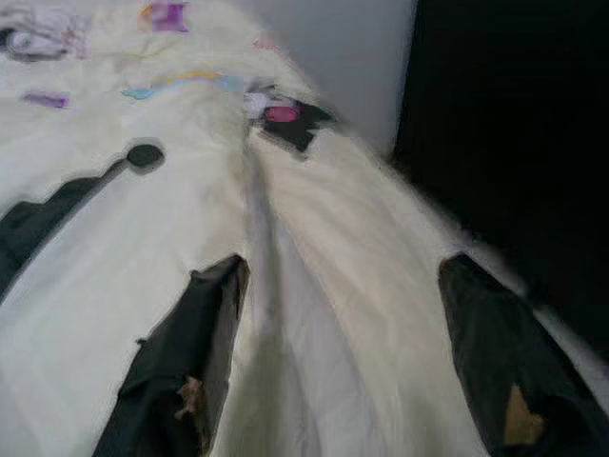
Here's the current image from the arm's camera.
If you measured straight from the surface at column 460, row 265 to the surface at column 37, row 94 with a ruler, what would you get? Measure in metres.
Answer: 0.604 metres
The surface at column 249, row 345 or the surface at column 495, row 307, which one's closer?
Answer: the surface at column 495, row 307
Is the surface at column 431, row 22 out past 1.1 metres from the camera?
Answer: no
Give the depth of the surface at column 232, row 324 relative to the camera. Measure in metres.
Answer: 0.098 metres
